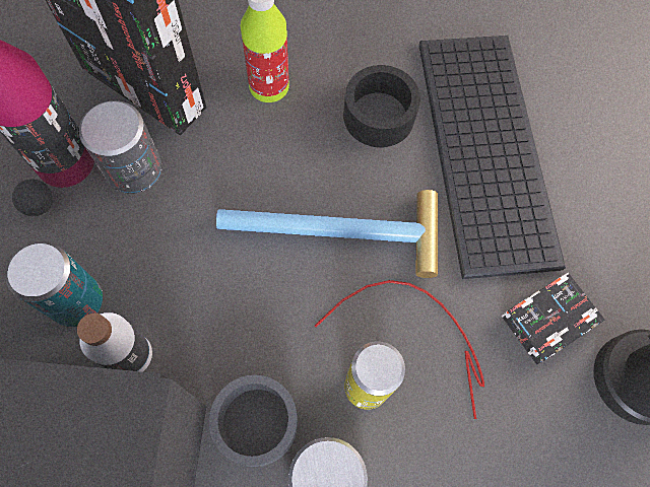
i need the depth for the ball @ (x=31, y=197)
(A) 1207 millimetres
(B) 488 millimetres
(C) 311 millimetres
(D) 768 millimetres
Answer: (D) 768 millimetres
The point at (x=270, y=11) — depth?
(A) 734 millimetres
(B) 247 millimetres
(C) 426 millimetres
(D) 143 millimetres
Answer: (A) 734 millimetres
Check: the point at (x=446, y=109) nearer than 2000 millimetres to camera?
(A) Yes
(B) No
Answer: (A) Yes
